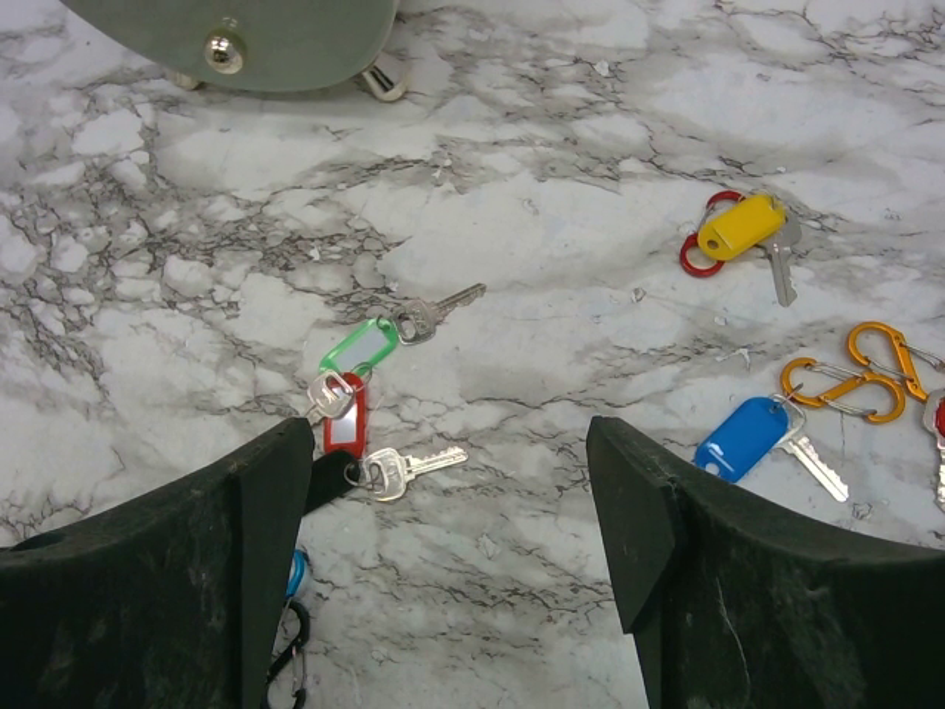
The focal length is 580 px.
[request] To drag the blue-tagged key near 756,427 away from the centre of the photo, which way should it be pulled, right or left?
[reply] right
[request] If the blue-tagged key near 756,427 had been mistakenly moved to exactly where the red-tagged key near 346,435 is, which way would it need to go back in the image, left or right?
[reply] right
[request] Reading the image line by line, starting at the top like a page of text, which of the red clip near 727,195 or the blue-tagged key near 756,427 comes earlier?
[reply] the red clip
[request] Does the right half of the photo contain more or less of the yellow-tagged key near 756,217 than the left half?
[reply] more
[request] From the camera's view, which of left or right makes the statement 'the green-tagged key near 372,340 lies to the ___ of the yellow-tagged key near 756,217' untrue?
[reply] right
